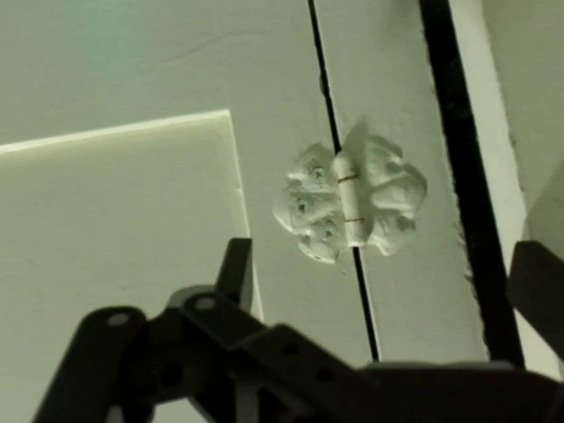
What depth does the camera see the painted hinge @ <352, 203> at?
199mm
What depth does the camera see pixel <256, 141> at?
207mm
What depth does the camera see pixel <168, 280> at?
207mm
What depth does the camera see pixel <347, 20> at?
210mm
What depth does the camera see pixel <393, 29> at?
209mm
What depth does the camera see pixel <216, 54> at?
210mm
